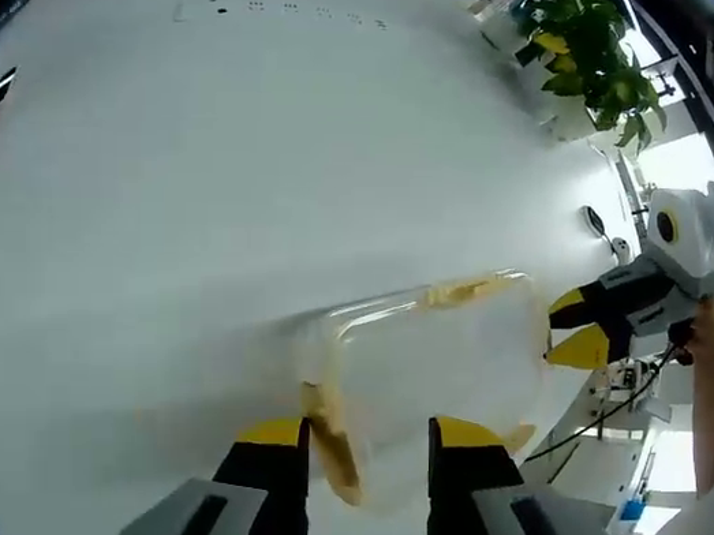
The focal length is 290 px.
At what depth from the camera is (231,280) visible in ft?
0.538

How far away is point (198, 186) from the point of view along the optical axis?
16.4 centimetres

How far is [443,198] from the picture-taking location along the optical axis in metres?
0.255

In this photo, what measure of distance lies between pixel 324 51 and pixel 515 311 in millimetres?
341

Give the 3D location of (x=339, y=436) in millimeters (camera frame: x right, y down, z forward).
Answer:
(-8, 70, 106)

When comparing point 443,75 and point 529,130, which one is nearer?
point 443,75

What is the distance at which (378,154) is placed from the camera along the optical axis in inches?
9.14

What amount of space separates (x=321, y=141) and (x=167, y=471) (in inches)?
10.14

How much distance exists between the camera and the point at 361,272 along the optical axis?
20.3cm

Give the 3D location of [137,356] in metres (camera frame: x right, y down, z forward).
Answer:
(-0.130, 0.050, 0.128)

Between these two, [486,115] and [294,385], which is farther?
[486,115]

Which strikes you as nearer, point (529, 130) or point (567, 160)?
point (529, 130)

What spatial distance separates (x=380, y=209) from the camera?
221mm

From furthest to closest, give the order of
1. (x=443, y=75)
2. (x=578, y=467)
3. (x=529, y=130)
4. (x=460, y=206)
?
(x=578, y=467)
(x=529, y=130)
(x=443, y=75)
(x=460, y=206)

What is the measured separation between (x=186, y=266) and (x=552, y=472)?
2500 millimetres

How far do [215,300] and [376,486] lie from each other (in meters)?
0.176

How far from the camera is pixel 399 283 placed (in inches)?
8.48

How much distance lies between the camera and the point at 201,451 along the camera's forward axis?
0.131m

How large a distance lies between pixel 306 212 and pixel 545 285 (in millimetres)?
310

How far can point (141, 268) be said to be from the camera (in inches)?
5.48

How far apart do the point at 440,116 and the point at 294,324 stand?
26.7 cm

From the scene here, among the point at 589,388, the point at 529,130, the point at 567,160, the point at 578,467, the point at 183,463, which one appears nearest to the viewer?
the point at 183,463

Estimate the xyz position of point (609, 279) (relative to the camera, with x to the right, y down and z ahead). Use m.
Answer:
(0.214, 0.006, 0.176)
